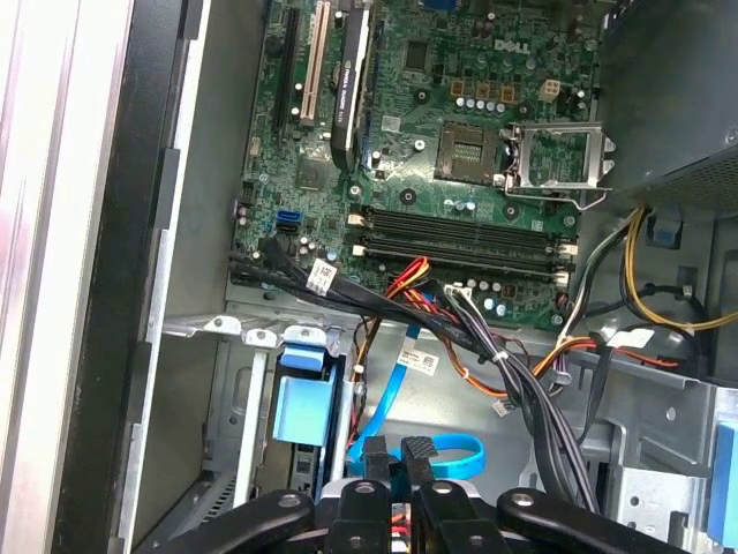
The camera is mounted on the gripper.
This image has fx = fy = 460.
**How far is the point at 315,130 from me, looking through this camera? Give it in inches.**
13.0 inches or so.

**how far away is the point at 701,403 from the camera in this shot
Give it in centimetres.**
I'd estimate 19.2 centimetres.

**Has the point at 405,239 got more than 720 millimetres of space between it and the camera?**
no

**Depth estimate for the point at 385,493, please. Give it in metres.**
Close to 0.111 metres.

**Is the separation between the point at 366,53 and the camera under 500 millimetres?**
yes

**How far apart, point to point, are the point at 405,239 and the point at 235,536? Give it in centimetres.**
I get 25.2 centimetres.

